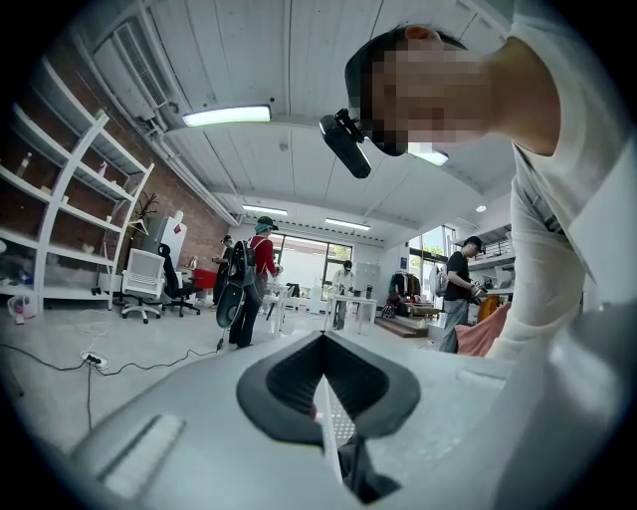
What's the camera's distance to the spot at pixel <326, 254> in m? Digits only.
5.44
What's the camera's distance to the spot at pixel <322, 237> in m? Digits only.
5.44
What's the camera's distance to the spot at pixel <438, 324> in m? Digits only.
2.94
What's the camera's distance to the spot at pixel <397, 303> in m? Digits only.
4.78
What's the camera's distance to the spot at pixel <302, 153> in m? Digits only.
2.17
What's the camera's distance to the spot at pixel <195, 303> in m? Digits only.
2.69
